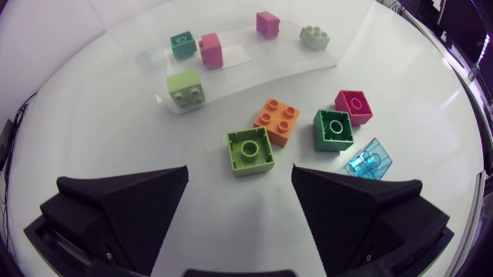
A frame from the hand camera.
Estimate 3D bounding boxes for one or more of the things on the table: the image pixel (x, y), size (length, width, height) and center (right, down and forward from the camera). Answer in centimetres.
1. lime green toy block: [250, 149], [3.4, 3.3, 2.5], [0.3, 1.3, 13.9] cm
2. lime green toy block: [332, 129], [3.8, 3.5, 2.4], [7.8, -0.4, 14.7] cm
3. orange toy block: [279, 118], [3.4, 3.1, 2.3], [2.6, -1.3, 15.2] cm
4. lime green toy block: [185, 88], [2.9, 0.4, 5.3], [-5.3, -3.9, 14.8] cm

